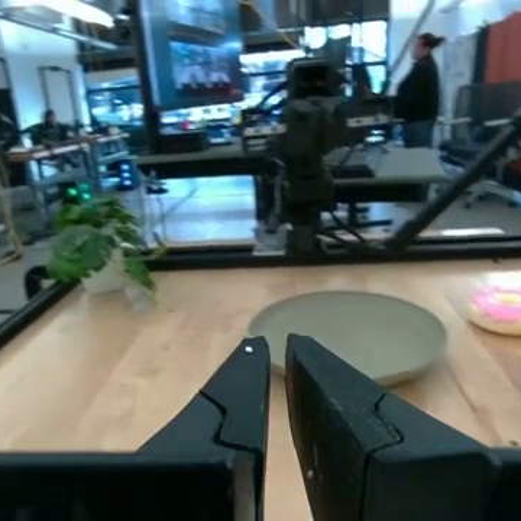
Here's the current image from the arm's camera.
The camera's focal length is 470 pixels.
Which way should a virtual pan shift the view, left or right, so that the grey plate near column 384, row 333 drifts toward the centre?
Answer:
right
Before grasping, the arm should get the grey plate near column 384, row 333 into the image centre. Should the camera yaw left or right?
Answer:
right
